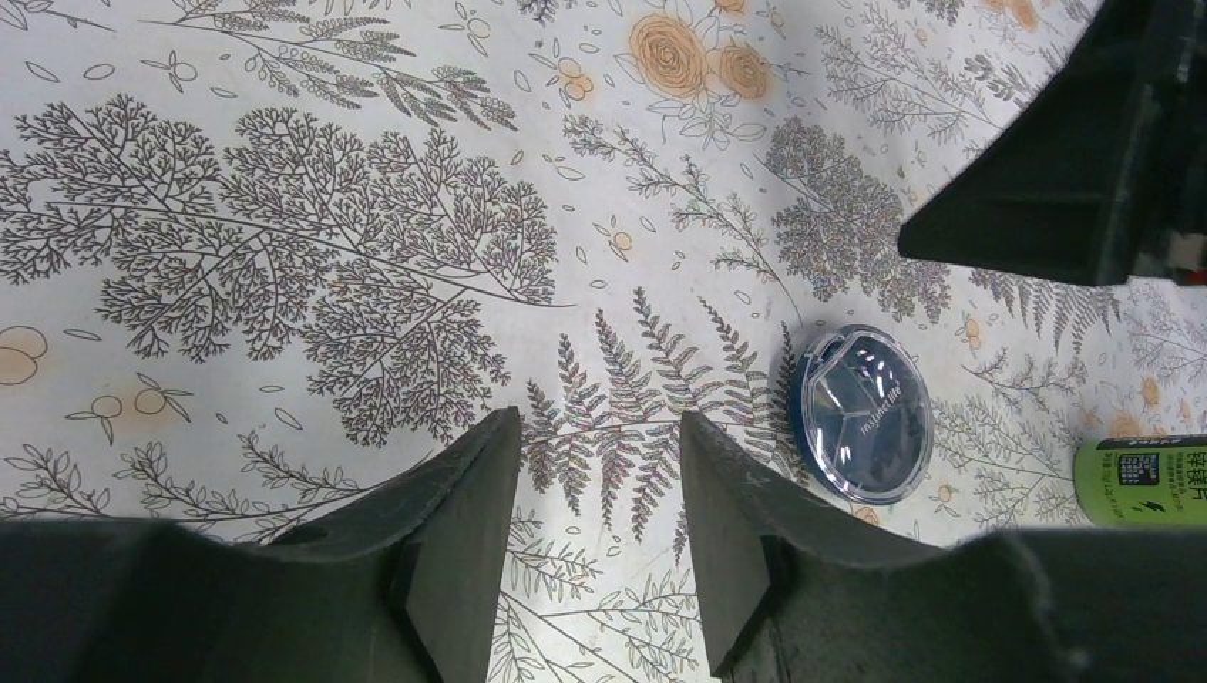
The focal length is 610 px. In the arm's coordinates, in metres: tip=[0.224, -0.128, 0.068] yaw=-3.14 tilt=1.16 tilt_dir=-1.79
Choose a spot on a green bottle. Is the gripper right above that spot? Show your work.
Green bottle: at (1137, 475)
Spot straight below the gripper: (516, 442)
Gap right in the image ≈ 0.327 m
Gap up in the image ≈ -0.008 m
Image right, in the arm's axes = (cos(yaw), sin(yaw)) = (cos(-3.14), sin(-3.14)) = (-1.000, -0.002)
Image up, in the arm's axes = (-sin(yaw), cos(yaw)) = (0.002, -1.000)
Move = gap right × image right + gap up × image up = 0.327 × (-1.000, -0.002) + (-0.008) × (0.002, -1.000) = (-0.327, 0.007) m
Target = tip + move = (0.224, -0.128) + (-0.327, 0.007) = (-0.103, -0.121) m
Length of the move = √((-0.327)² + 0.007²) = 0.327 m
Lined up (within 0.02 m)? 0.327 ≥ 0.02, so no
